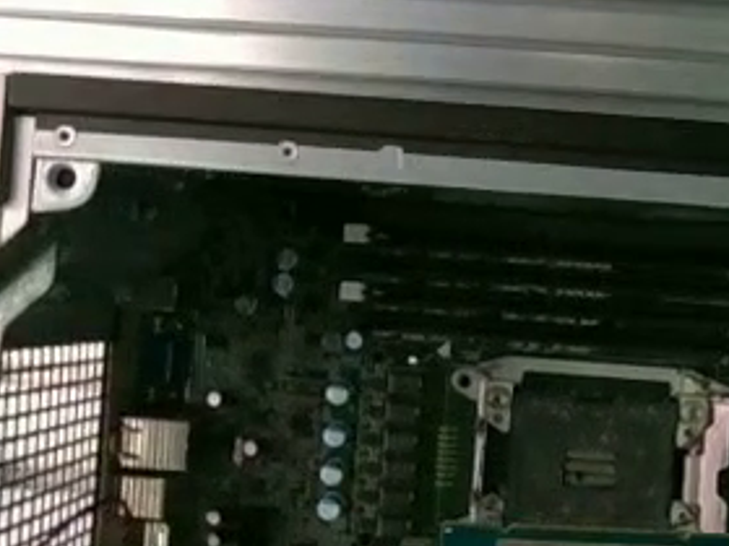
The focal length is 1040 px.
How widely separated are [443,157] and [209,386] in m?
0.187

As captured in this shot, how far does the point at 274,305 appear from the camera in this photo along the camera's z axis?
383mm

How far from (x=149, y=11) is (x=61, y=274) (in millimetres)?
188

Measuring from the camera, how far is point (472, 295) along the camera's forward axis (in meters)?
0.371

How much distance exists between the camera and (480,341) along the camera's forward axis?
0.371 metres

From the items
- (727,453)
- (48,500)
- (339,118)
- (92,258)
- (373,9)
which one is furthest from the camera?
(373,9)

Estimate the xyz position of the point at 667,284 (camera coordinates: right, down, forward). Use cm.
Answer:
(10.8, 0.4, 35.9)

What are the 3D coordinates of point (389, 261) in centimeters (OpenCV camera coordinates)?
(1.0, -0.4, 37.1)

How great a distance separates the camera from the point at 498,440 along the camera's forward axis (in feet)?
1.205

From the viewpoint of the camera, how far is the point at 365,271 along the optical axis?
371 millimetres

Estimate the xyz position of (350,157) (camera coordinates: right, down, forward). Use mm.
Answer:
(-3, -25, 230)

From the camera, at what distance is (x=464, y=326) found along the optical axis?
14.61 inches

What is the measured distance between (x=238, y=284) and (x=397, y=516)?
0.332 ft

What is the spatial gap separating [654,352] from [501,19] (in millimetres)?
142

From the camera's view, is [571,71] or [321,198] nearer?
[321,198]

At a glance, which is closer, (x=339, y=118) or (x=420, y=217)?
(x=339, y=118)

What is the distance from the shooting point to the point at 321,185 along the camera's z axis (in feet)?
0.805

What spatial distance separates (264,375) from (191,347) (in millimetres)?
28

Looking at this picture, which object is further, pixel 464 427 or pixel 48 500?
pixel 464 427

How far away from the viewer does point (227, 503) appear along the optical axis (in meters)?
0.382

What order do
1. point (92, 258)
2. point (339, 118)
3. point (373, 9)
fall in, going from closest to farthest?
point (339, 118) < point (92, 258) < point (373, 9)

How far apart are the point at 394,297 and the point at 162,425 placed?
89mm

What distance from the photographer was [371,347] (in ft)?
1.235
